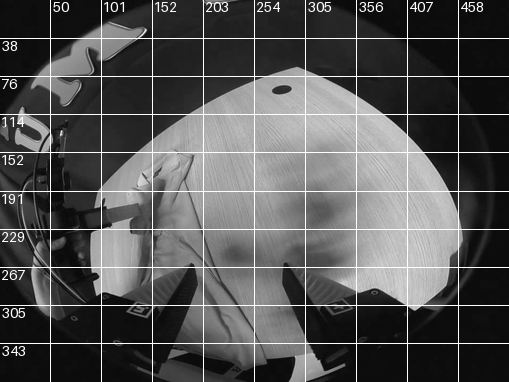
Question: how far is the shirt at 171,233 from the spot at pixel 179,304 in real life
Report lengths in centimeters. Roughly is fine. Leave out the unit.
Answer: 23

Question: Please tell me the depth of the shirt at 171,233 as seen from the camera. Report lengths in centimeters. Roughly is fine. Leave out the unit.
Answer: 28

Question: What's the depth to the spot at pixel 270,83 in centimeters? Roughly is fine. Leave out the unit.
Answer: 41

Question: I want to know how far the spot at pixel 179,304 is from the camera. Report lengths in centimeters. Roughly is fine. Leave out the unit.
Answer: 8

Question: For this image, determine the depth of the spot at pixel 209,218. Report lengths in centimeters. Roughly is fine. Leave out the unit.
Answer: 27

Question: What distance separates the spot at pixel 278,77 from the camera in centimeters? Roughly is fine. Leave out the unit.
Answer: 41

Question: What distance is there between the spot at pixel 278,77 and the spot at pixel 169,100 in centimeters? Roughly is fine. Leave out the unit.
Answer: 35

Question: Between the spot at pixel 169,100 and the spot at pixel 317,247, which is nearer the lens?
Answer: spot at pixel 317,247

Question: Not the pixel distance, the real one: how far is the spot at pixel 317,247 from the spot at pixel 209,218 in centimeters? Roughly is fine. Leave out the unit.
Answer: 17

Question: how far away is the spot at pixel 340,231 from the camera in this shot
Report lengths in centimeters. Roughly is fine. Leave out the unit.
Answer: 19

